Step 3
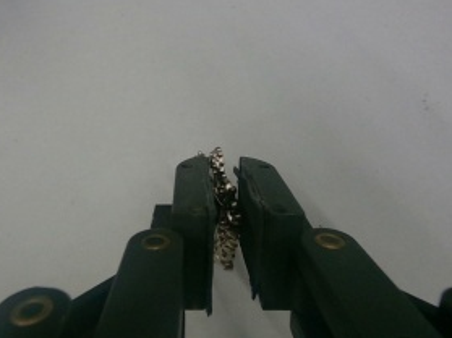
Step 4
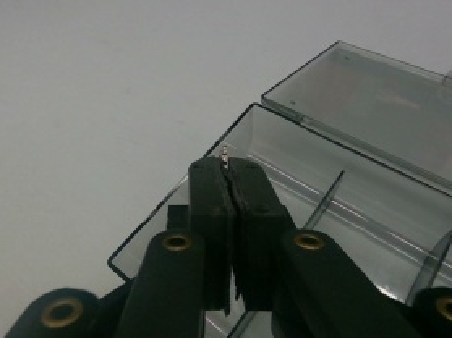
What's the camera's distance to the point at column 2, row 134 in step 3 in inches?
In camera coordinates, the point at column 2, row 134 in step 3 has a depth of 5.9 in.
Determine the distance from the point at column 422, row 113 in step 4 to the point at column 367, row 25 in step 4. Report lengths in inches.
A straight line from the point at column 422, row 113 in step 4 to the point at column 367, row 25 in step 4 would be 4.4 in long.
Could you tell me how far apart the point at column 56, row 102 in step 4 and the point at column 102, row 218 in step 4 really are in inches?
In the real scene, the point at column 56, row 102 in step 4 and the point at column 102, row 218 in step 4 are separated by 5.1 in, point to point.
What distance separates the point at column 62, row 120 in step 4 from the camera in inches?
As far as I can tell, the point at column 62, row 120 in step 4 is 10.9 in from the camera.
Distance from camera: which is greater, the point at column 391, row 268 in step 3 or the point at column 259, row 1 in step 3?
Measured from the camera, the farther of the point at column 391, row 268 in step 3 and the point at column 259, row 1 in step 3 is the point at column 259, row 1 in step 3.
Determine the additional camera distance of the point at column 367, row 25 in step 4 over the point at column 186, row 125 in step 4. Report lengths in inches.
Relative to the camera, the point at column 367, row 25 in step 4 is deeper than the point at column 186, row 125 in step 4 by 2.1 in.
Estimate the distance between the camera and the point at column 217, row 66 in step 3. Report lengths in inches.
The distance from the camera to the point at column 217, row 66 in step 3 is 6.0 in.
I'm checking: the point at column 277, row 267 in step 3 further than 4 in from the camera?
Nope.
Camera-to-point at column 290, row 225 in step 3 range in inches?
The depth of the point at column 290, row 225 in step 3 is 2.9 in.
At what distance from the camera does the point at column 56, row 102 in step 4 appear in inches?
Along the camera's viewing axis, the point at column 56, row 102 in step 4 is 11.4 in out.
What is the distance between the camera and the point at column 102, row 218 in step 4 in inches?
Relative to the camera, the point at column 102, row 218 in step 4 sits at a depth of 8.9 in.
